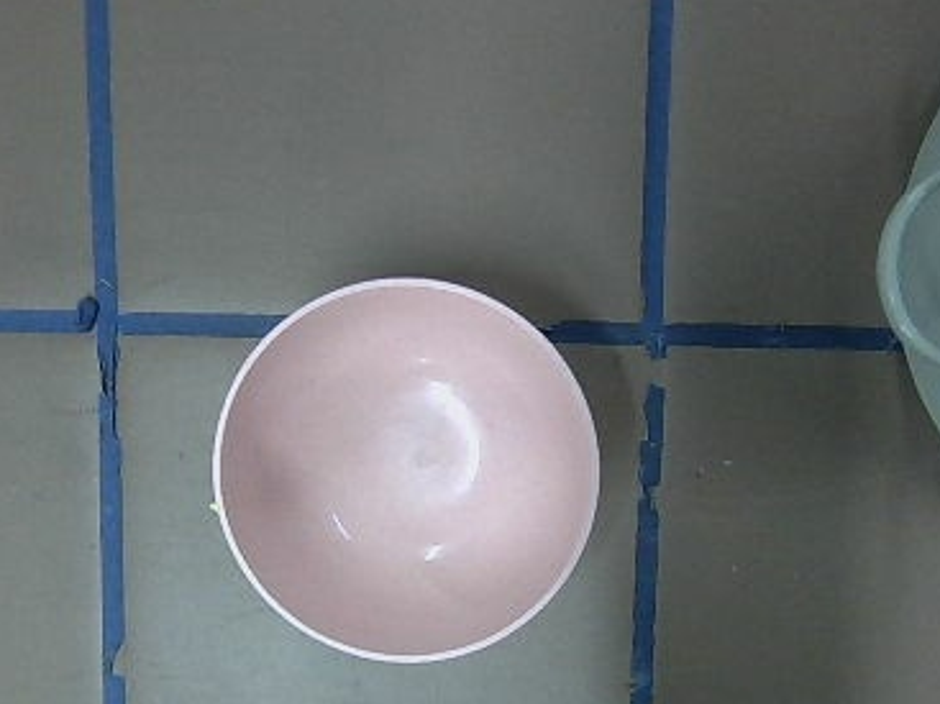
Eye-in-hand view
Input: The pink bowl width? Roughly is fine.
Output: 15cm
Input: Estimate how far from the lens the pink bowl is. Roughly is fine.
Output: 51cm
